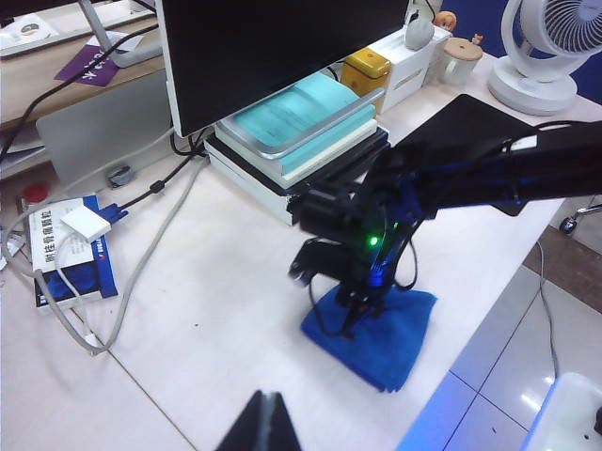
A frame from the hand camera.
[request] Pixel 44,145 nearer to the lens than pixel 404,137? Reply YES or NO.
[reply] YES
[request] I'm trying to tell which is farther from the camera, pixel 311,263 or pixel 530,69.
[reply] Pixel 530,69
[request] Estimate depth: pixel 159,272.
[reply] 63.5 cm
[request] Guess how far pixel 493,187 is from the lens.
[reply] 35.6 cm
[request] So how far is pixel 311,263 from pixel 159,272?
[reply] 24.4 cm
[request] Camera distance of pixel 479,54?
[reply] 105.5 cm
